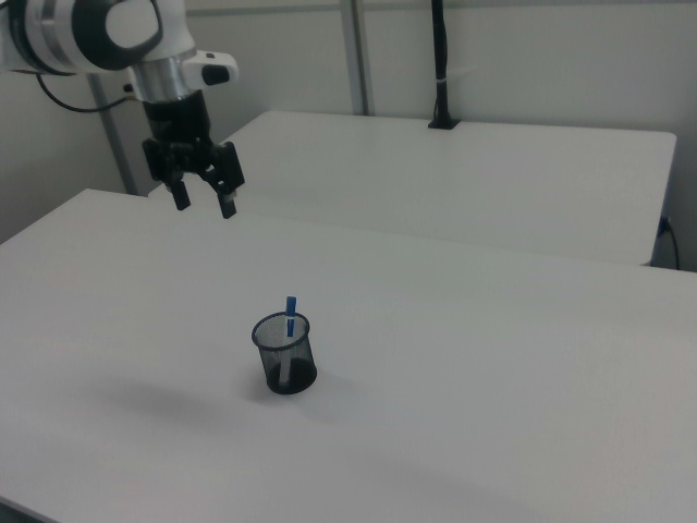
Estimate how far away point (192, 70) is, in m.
0.791
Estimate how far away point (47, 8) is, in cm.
67.8
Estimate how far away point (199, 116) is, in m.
0.830
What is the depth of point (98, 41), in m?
0.677
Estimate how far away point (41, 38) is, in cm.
69.1
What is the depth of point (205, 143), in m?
0.846
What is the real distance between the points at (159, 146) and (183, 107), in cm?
10.3
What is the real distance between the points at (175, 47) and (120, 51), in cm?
9.5
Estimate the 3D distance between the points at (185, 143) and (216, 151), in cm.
5.2
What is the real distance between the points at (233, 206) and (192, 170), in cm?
7.1
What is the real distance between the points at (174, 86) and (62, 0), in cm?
15.5
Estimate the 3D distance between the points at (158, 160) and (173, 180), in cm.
3.4
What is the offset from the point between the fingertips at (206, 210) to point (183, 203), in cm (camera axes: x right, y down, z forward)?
-3.6, -1.2, 1.5
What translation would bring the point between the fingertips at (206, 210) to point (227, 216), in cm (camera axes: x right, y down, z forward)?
3.5, 1.0, -3.1
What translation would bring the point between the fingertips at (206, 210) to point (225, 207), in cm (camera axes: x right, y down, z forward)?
3.4, -0.2, -3.6
